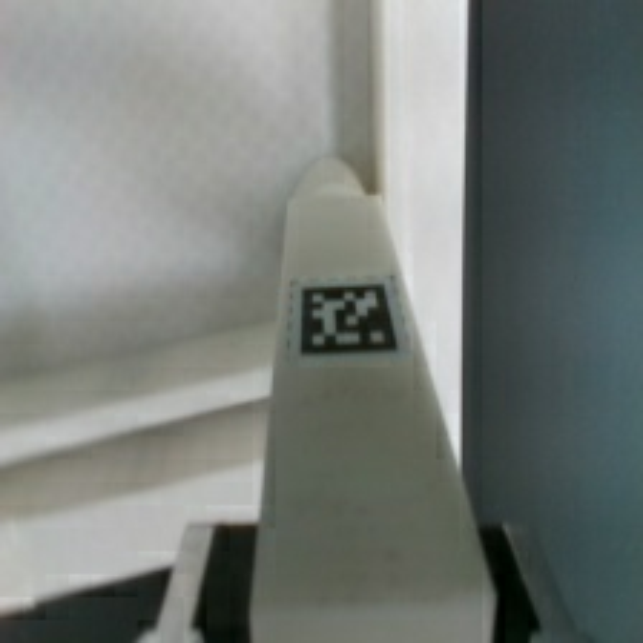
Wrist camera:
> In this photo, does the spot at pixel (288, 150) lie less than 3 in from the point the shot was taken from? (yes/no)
No.
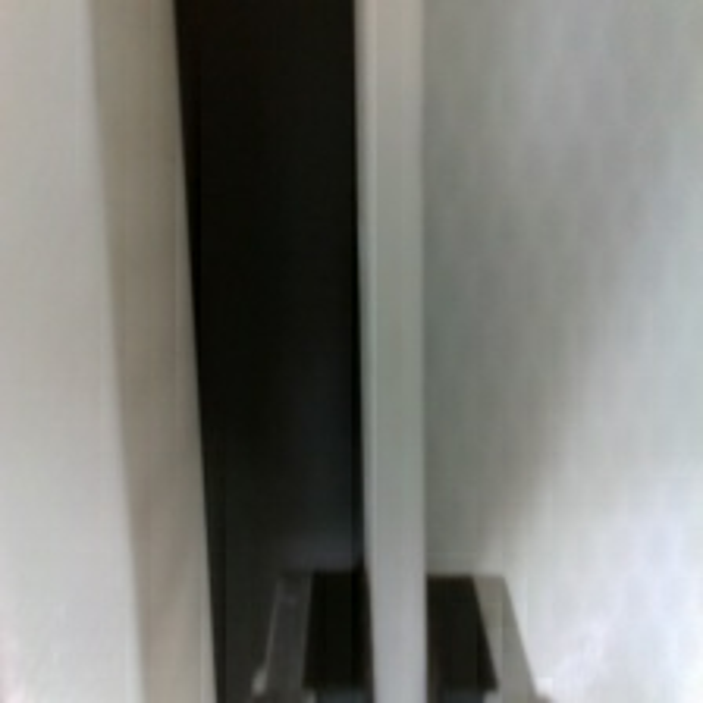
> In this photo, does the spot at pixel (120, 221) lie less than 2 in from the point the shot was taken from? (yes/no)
No.
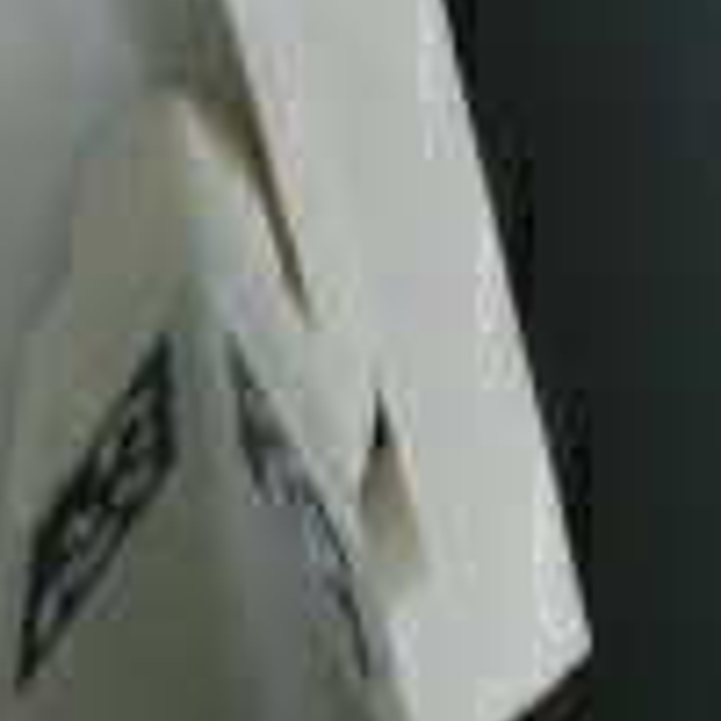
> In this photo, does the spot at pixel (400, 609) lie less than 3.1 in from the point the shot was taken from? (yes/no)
No.
